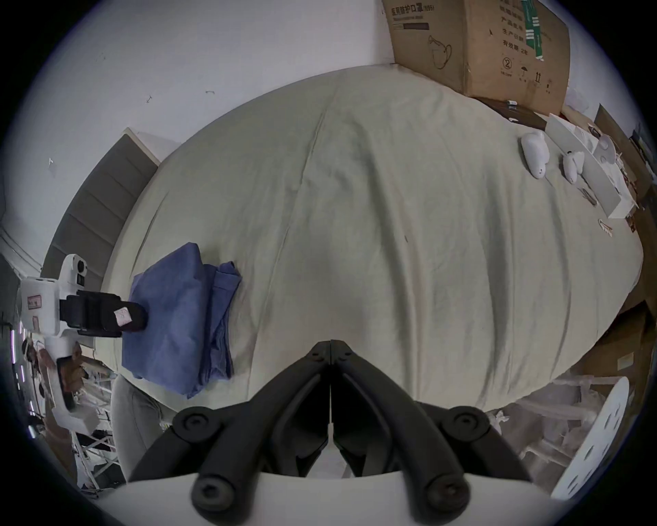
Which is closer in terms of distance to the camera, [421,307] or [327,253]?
[421,307]

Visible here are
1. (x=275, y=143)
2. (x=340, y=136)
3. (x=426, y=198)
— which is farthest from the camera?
(x=275, y=143)

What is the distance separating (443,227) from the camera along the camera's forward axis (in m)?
0.171

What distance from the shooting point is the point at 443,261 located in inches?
6.25

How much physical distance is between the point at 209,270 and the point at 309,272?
126 millimetres

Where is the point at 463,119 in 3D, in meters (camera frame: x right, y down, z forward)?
(0.261, -0.277, 0.247)

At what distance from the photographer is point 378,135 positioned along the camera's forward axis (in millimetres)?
261

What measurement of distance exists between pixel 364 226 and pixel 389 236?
29 mm

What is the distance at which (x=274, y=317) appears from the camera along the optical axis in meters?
0.180

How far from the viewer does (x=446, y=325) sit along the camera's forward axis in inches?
5.36

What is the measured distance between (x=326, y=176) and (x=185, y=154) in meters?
0.773

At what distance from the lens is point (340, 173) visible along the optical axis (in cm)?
23.9

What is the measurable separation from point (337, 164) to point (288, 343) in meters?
0.231

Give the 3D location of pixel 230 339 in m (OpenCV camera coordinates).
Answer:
(-0.106, 0.082, 0.183)

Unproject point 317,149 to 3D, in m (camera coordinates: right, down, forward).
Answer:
(-0.018, -0.184, 0.281)

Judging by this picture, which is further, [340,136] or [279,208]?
[340,136]

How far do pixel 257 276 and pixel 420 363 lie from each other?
18.1 centimetres

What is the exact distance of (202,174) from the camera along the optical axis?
394 millimetres

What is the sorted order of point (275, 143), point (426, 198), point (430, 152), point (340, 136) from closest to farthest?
point (426, 198) → point (430, 152) → point (340, 136) → point (275, 143)

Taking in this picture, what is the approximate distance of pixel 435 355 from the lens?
129mm

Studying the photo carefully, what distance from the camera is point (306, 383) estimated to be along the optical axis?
0.066 metres

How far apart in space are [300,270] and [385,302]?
8.8 cm

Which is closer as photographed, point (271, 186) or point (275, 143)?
point (271, 186)
